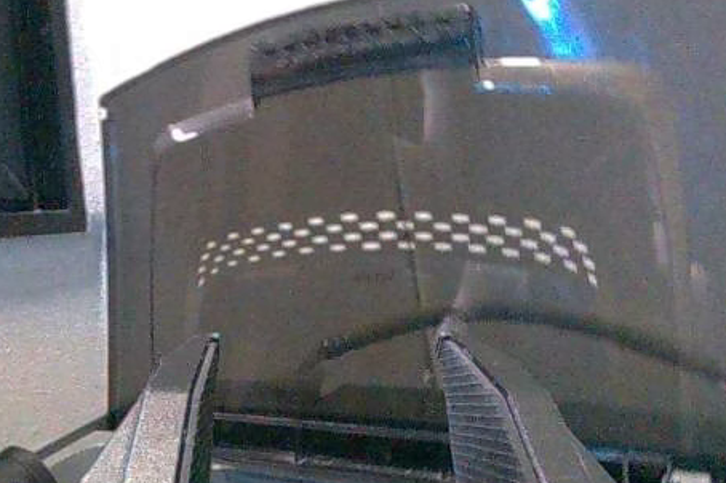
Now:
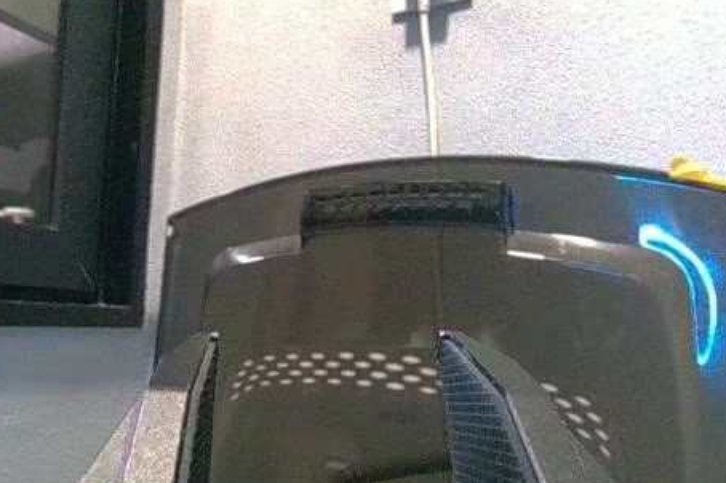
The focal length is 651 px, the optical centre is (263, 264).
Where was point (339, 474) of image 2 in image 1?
[319, 346]
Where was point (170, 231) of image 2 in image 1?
[103, 114]
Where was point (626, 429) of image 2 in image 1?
[612, 252]
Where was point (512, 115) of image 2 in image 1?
out of view
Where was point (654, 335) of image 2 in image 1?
[638, 152]
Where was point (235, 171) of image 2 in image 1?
[163, 48]
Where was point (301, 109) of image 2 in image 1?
out of view
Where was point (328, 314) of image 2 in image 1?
[291, 180]
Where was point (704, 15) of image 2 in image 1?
out of view
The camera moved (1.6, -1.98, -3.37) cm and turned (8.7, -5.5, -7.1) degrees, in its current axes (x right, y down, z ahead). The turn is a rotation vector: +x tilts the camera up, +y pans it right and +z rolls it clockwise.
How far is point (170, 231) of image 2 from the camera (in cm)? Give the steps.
In image 1: (103, 114)
Lens distortion: small
With the camera's turn undone = (103, 114) rotated by (-8.7, 5.5, 7.1) degrees = (184, 203)
Parallax in y = 203 - 231 = -28 px
Pixels from centre = 203 - 264 = -61 px
Depth = (focal length * move down - pixels from centre * move ahead) / parallax = (651 * (-1.98) - (-61) * (-3.37)) / (-28) = (-1288.98 - 205.57) / (-28) = -1494.55 / (-28) = 53.4 cm
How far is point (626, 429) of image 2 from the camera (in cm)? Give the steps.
In image 1: (612, 252)
Lens distortion: small
With the camera's turn undone = (612, 252) rotated by (-8.7, 5.5, 7.1) degrees = (695, 404)
Parallax in x = 695 - 626 = 69 px
Pixels from centre = 695 - 263 = 432 px
Depth = (focal length * move right - pixels from centre * move ahead) / parallax = (651 * 1.6 - 432 * (-3.37)) / 69 = (1041.6 - (-1455.84)) / 69 = 2497.44 / 69 = 36.2 cm
